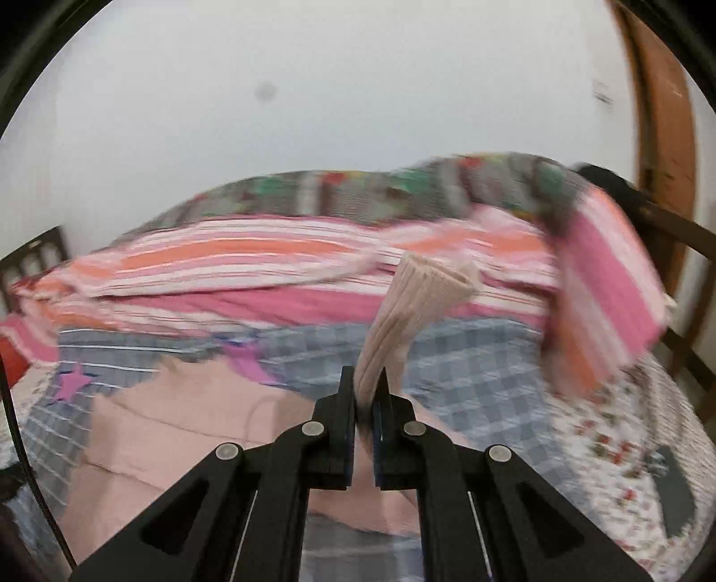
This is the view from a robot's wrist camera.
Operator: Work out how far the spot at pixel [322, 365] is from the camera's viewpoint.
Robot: 0.360m from the camera.
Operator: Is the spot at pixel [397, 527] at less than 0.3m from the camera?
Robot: Yes.
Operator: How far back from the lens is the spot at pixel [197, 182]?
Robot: About 0.513m from the camera.
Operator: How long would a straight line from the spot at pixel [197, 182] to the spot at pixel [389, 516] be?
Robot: Just about 0.707m.
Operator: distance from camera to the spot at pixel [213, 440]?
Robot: 0.278m, roughly.
